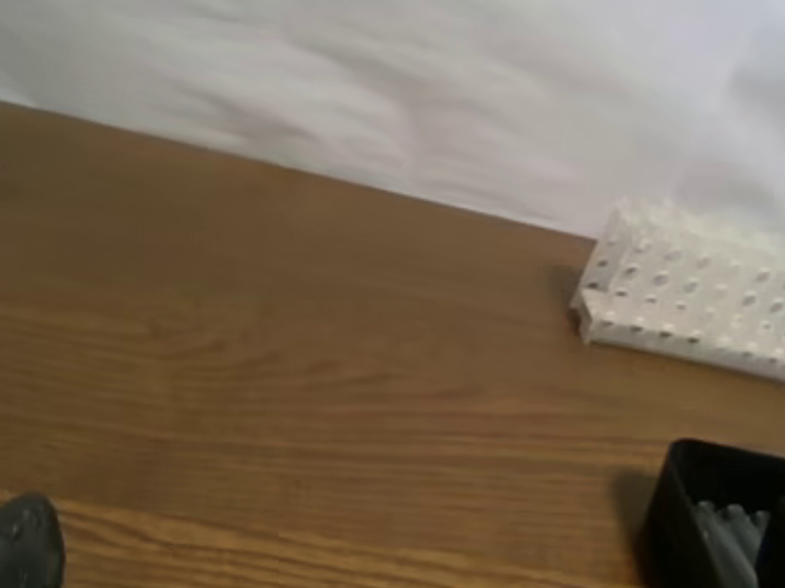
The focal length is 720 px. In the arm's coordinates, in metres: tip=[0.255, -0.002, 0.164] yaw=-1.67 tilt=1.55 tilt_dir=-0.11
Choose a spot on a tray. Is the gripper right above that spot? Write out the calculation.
Tray: at (677, 551)
Going straight down, the gripper lands: below the picture
Gap right in the picture ≈ 0.156 m
Gap up in the picture ≈ 0.165 m
Picture right, in the arm's axes = (cos(yaw), sin(yaw)) = (cos(-1.67), sin(-1.67)) = (-0.099, -0.995)
Picture up, in the arm's axes = (-sin(yaw), cos(yaw)) = (0.995, -0.099)
Move = gap right * picture right + gap up * picture up = 0.156 * (-0.099, -0.995) + 0.165 * (0.995, -0.099) = (0.149, -0.172) m
Target = tip + move = (0.255, -0.002) + (0.149, -0.172) = (0.404, -0.174) m
Distance to move = sqrt(0.149^2 + (-0.172)^2) = 0.228 m
Lined up (within 0.02 m)? 0.228 >= 0.02, so no
